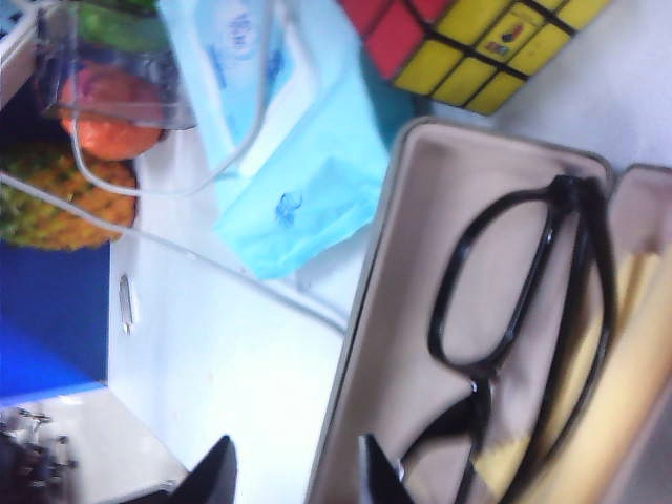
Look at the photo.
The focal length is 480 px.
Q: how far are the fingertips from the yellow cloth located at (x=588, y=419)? 3.1 inches
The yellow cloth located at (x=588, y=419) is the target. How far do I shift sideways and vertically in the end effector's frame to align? right 2.9 inches, down 0.9 inches
